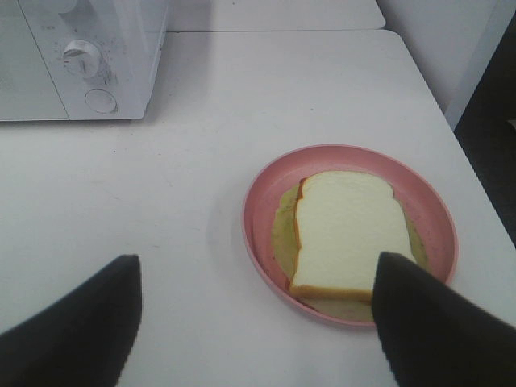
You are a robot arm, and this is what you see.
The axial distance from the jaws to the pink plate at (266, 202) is 29 cm.
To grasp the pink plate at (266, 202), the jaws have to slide right.
